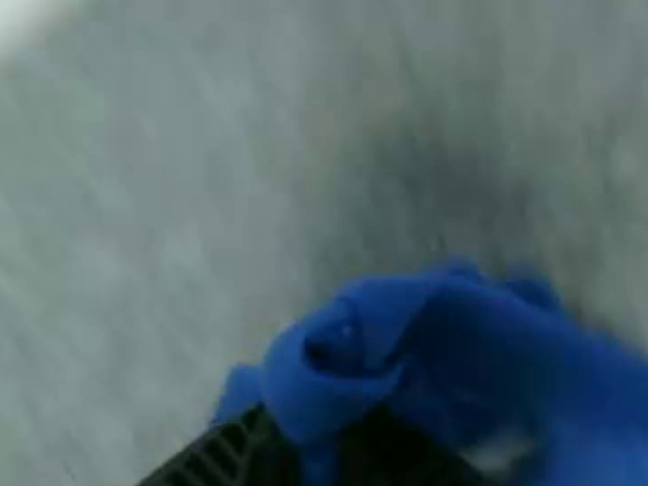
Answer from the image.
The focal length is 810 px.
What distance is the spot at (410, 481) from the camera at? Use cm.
Approximately 10.8 centimeters.
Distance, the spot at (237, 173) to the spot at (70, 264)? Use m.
Approximately 0.087 meters.
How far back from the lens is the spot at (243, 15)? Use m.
Approximately 0.407 meters.
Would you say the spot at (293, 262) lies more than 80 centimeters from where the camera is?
No.
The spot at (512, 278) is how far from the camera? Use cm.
Approximately 32.9 centimeters.
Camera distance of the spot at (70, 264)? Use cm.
Approximately 37.8 centimeters.
